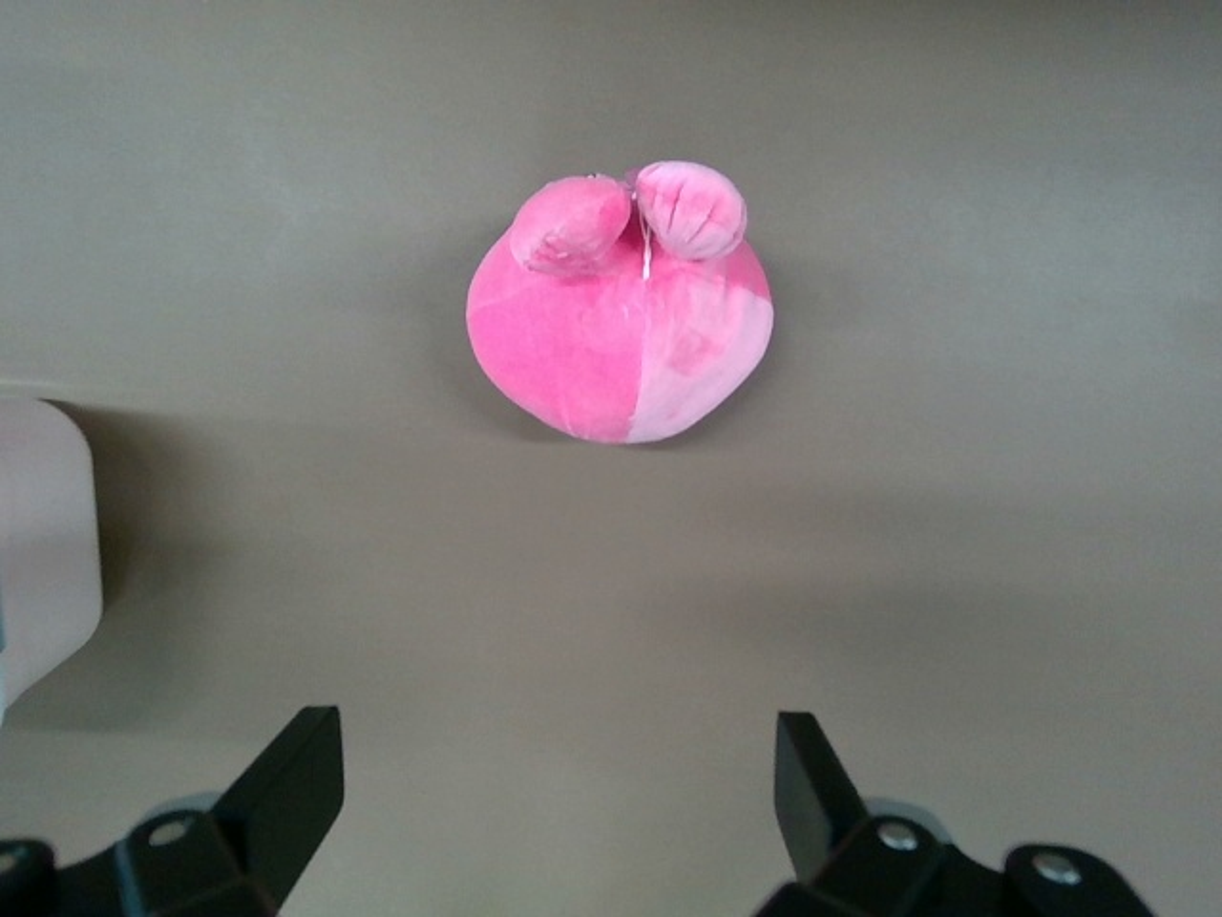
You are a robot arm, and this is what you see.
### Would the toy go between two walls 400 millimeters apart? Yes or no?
Yes

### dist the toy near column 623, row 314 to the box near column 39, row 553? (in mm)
397 millimeters

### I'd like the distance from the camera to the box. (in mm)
459 millimeters

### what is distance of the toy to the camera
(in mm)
379 millimeters

